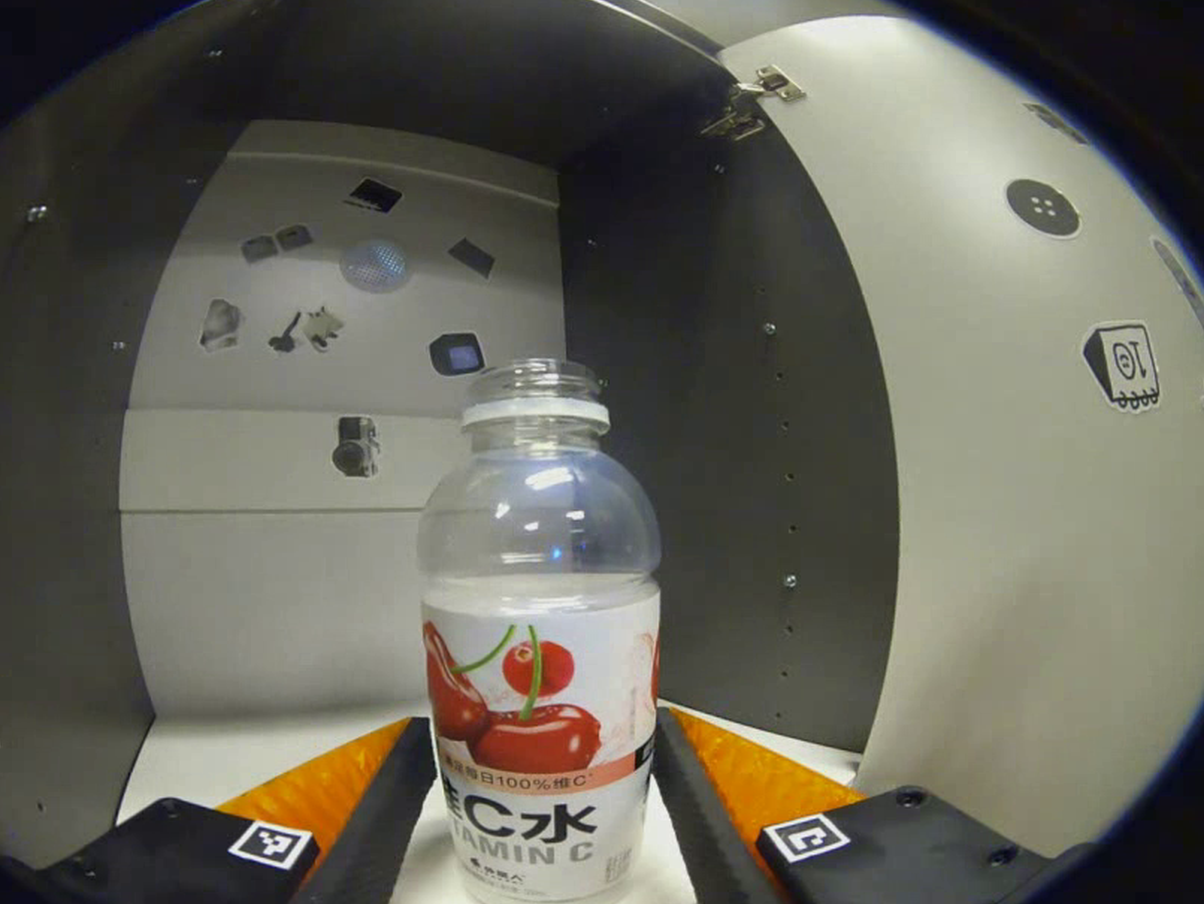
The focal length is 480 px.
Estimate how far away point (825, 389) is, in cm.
21.9
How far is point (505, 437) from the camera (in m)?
0.12
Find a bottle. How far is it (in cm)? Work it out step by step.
Position in the image: (541, 547)
Endpoints: (424, 638), (656, 638)
Apparent size = 656 - 424 = 232 px
Physical size ~ 5.6 cm
Depth = focal length * physical size / apparent size = 480 * 5.6 / 232 = 11.6 cm
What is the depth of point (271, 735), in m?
0.25
